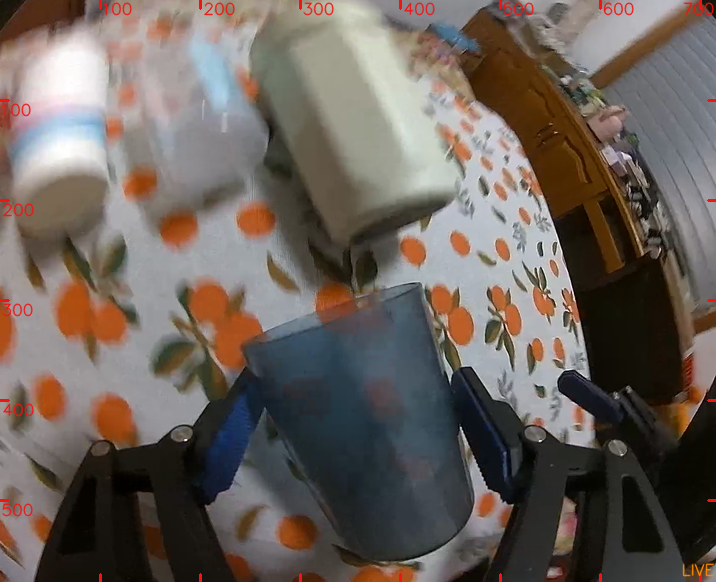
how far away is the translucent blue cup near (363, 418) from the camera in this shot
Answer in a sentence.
In camera coordinates, the translucent blue cup near (363, 418) has a depth of 8.3 centimetres.
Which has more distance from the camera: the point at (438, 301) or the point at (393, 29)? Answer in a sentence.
Out of the point at (393, 29) and the point at (438, 301), the one further from the camera is the point at (393, 29).
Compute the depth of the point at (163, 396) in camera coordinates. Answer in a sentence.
The depth of the point at (163, 396) is 11.0 centimetres.
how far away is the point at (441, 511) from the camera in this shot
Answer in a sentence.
From where the picture was taken, the point at (441, 511) is about 8.7 centimetres away.
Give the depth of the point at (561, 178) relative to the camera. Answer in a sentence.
The point at (561, 178) appears at a camera distance of 110.2 centimetres.
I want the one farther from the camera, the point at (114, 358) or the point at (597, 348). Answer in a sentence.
In terms of distance to the camera, between the point at (114, 358) and the point at (597, 348) the larger belongs to the point at (597, 348).
